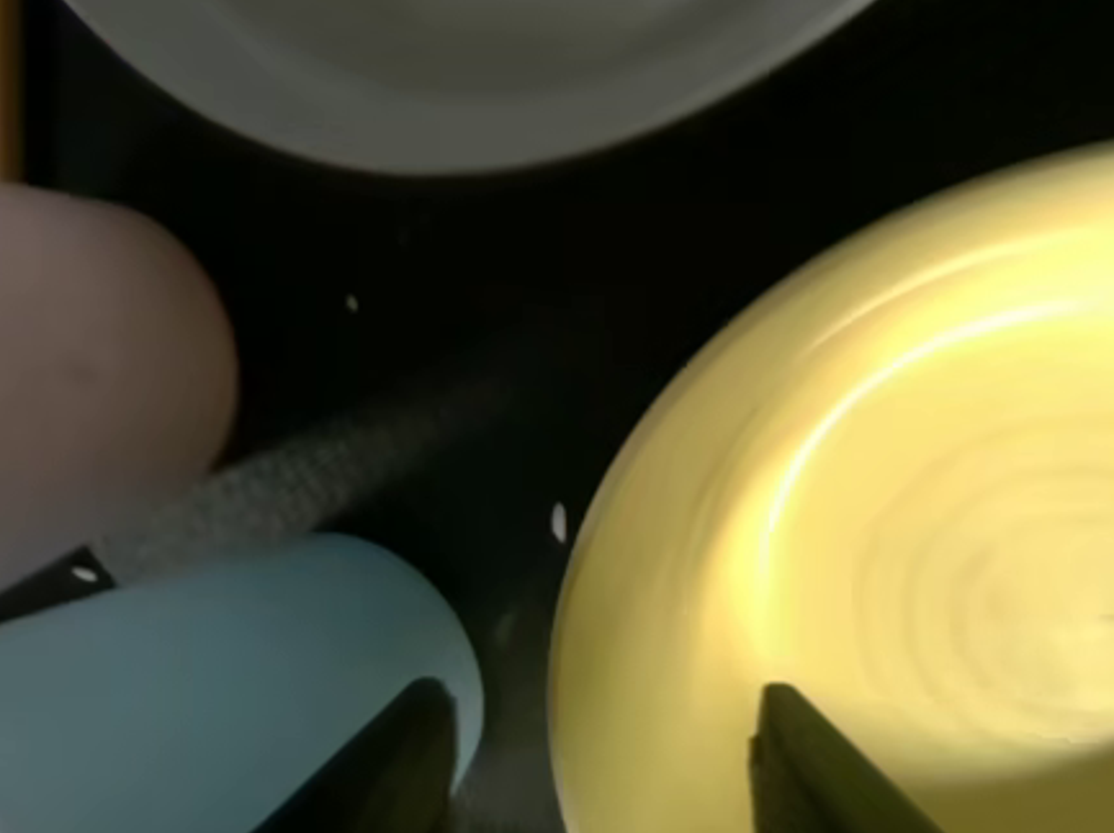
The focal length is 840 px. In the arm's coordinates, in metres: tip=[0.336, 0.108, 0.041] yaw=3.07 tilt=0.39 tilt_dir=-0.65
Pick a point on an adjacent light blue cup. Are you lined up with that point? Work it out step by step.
Adjacent light blue cup: at (168, 703)
Where the gripper would land: (606, 706)
Gap right in the image ≈ -0.047 m
Gap up in the image ≈ 0.002 m
Image right, in the arm's axes = (cos(yaw), sin(yaw)) = (cos(3.07), sin(3.07)) = (-0.997, 0.072)
Image up, in the arm's axes = (-sin(yaw), cos(yaw)) = (-0.072, -0.997)
Move = gap right * image right + gap up * image up = -0.047 * (-0.997, 0.072) + 0.002 * (-0.072, -0.997) = (0.047, -0.005) m
Goal = tip + move = (0.336, 0.108) + (0.047, -0.005) = (0.383, 0.103) m
Distance to move = sqrt(0.047^2 + (-0.005)^2) = 0.047 m
Lined up (within 0.02 m)? 0.047 >= 0.02, so no
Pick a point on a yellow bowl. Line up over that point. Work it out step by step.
Yellow bowl: at (1017, 523)
Where the gripper would land: (606, 706)
Gap right in the image ≈ 0.046 m
Gap up in the image ≈ 0.016 m
Image right, in the arm's axes = (cos(yaw), sin(yaw)) = (cos(3.07), sin(3.07)) = (-0.997, 0.072)
Image up, in the arm's axes = (-sin(yaw), cos(yaw)) = (-0.072, -0.997)
Move = gap right * image right + gap up * image up = 0.046 * (-0.997, 0.072) + 0.016 * (-0.072, -0.997) = (-0.047, -0.013) m
Goal = tip + move = (0.336, 0.108) + (-0.047, -0.013) = (0.289, 0.095) m
Distance to move = sqrt((-0.047)^2 + (-0.013)^2) = 0.049 m
Lined up already (within 0.02 m)? 0.049 >= 0.02, so no
